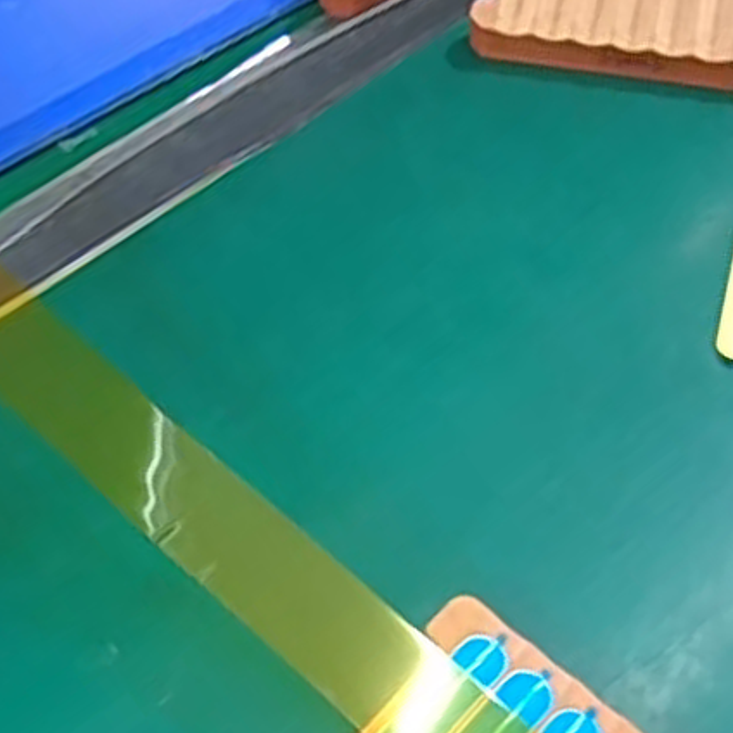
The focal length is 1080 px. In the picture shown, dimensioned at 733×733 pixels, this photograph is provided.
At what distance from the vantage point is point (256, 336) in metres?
0.37

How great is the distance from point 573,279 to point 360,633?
158mm

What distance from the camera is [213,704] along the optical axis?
0.980 feet

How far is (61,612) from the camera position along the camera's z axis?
32.2cm

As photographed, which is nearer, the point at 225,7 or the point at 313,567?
the point at 313,567

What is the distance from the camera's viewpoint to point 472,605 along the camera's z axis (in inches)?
11.72

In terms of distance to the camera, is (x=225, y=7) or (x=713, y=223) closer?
(x=713, y=223)

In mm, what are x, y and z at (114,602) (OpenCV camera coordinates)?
(-74, 70, 321)

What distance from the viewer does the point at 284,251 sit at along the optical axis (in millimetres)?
394

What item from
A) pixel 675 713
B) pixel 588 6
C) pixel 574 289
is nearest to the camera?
pixel 675 713

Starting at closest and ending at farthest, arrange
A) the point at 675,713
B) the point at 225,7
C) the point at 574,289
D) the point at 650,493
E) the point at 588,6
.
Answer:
the point at 675,713 → the point at 650,493 → the point at 574,289 → the point at 588,6 → the point at 225,7

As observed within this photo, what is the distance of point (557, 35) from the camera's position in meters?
0.44

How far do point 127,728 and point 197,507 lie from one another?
66 mm

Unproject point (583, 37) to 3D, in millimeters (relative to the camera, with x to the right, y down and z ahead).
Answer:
(87, -129, 434)

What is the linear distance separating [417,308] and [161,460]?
11.3 centimetres

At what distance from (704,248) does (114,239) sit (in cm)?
21.4

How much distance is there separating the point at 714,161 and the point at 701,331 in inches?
3.24

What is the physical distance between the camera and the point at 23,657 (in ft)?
1.04

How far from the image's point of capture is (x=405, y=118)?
1.421ft

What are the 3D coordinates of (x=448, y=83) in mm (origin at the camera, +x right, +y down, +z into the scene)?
(34, -112, 443)

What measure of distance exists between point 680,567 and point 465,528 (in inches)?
2.57

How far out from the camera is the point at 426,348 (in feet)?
1.20

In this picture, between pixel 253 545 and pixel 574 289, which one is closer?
pixel 253 545
